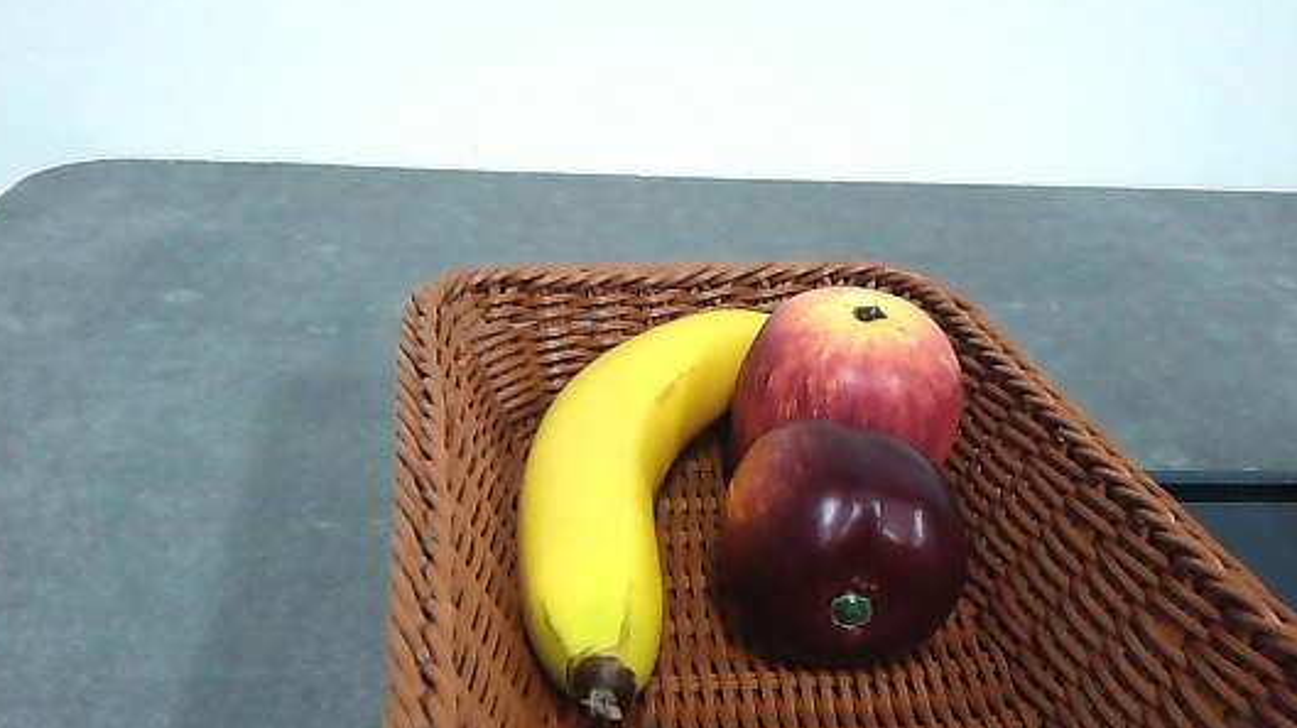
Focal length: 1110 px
Q1. What's the actual width across the dark purple round fruit? Answer in a sentence.
A1. From the image, the width of the dark purple round fruit is estimated at 6.2 centimetres.

Q2. Need depth of the dark purple round fruit from the camera. Answer in a sentence.
A2. The distance from the camera to the dark purple round fruit is 27.4 centimetres.

Q3. Distance of the banana from the lens? Tell me briefly.
A3. The banana lies at roughly 32.1 centimetres from the camera.

